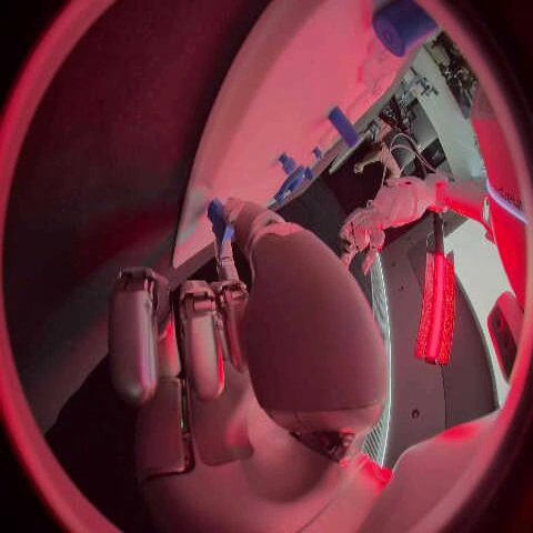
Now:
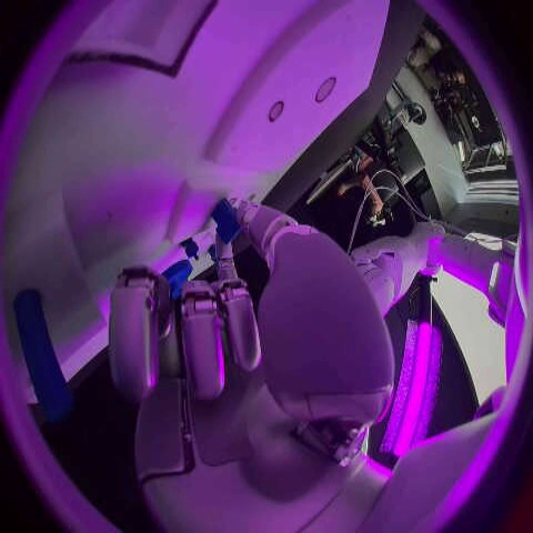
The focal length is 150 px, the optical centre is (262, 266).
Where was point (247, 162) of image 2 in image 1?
[351, 117]
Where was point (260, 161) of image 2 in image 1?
[352, 118]
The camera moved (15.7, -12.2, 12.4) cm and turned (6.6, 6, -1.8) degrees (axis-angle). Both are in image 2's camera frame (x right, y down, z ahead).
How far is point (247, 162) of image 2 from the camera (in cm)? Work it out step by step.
Match in image 1: (351, 117)
Lens distortion: too large to triangulate
Depth: about 10.5 cm
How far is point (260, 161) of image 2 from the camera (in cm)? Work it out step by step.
Match in image 1: (352, 118)
Lens distortion: too large to triangulate
Depth: about 11.8 cm
